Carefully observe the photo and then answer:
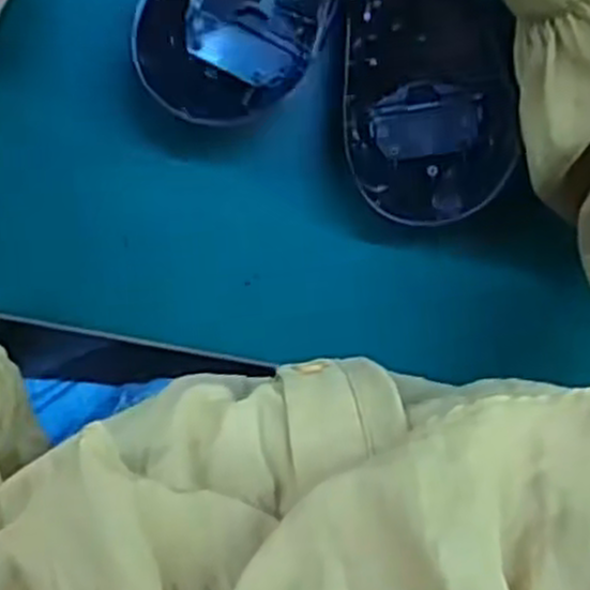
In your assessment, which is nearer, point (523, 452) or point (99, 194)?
point (523, 452)

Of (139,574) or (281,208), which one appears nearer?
(139,574)

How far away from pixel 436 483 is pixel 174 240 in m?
0.22

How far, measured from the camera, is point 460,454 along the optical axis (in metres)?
0.22

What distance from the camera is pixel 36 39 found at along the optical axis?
35.8 cm

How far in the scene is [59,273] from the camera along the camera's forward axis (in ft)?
1.25

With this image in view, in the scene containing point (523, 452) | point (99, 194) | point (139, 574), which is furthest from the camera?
point (99, 194)

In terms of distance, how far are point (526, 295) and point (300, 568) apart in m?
0.25

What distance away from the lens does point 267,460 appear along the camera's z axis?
0.25 meters

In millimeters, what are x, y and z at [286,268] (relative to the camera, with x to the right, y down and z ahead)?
(-4, -13, 406)

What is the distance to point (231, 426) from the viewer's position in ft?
0.83

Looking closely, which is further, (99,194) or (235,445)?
(99,194)

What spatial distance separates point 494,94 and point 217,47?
0.12 meters

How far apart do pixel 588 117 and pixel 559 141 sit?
14 millimetres

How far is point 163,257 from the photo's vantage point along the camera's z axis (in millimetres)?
397

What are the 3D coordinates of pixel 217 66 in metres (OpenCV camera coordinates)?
(-0.033, -0.096, 0.353)

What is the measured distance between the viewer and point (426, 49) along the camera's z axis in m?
0.37

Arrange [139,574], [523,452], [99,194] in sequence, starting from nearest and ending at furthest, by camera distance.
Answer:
[139,574] < [523,452] < [99,194]

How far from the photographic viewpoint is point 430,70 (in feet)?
1.22

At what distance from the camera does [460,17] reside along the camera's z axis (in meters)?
0.36

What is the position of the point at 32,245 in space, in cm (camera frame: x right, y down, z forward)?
(-11.6, -2.2, 37.5)

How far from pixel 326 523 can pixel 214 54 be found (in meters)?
0.22

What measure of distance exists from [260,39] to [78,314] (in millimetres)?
147
